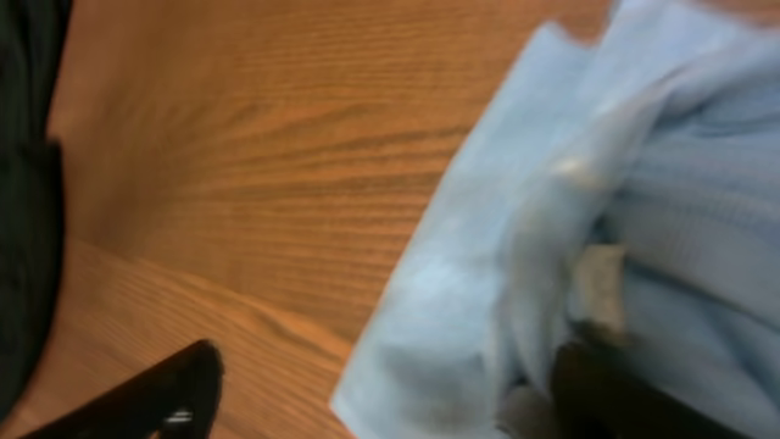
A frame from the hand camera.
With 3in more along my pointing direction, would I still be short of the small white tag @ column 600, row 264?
no
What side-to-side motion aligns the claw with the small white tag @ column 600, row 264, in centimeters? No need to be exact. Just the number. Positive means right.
8
